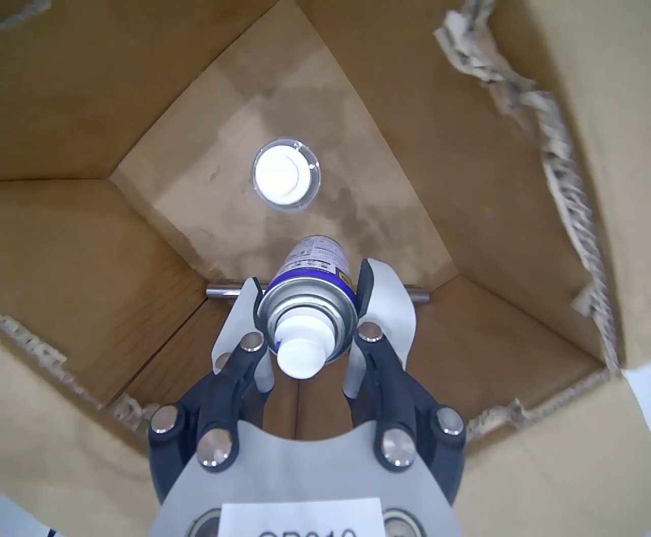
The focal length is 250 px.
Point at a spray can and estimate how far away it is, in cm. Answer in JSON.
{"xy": [308, 304], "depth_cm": 9.3}
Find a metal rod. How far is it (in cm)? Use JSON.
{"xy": [419, 295], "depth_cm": 24.8}
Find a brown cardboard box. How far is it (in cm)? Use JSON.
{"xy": [435, 185], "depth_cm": 18.2}
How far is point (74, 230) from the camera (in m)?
0.162
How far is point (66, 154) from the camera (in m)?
0.152
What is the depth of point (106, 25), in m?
0.106
